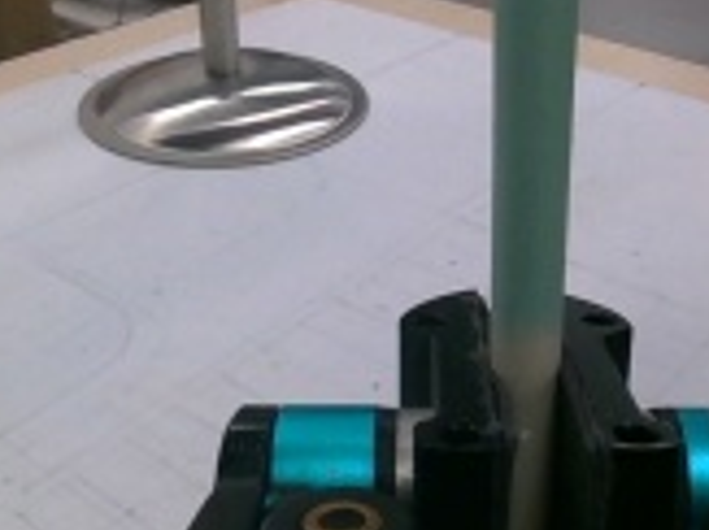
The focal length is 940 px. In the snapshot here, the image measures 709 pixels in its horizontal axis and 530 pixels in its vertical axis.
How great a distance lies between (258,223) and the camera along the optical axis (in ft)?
1.31

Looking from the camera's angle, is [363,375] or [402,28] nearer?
[363,375]

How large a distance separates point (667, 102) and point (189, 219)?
0.892ft

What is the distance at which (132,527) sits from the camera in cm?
25.9

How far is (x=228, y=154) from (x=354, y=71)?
0.429ft

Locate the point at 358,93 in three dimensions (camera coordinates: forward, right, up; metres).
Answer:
(0.511, 0.003, 0.091)

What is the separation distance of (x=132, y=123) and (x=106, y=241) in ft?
0.33

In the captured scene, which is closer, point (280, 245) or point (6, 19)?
point (280, 245)

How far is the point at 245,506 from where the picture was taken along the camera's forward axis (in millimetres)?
79

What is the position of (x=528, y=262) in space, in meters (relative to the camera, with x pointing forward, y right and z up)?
(0.086, 0.016, 0.000)

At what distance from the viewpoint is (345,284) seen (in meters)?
0.36

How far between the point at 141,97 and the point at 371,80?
0.13 meters

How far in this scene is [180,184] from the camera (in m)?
0.43

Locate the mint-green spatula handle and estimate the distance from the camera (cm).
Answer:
[532,89], 8.0 cm

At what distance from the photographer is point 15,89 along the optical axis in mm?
535

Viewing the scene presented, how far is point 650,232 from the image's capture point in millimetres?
394

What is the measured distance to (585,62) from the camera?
1.887ft
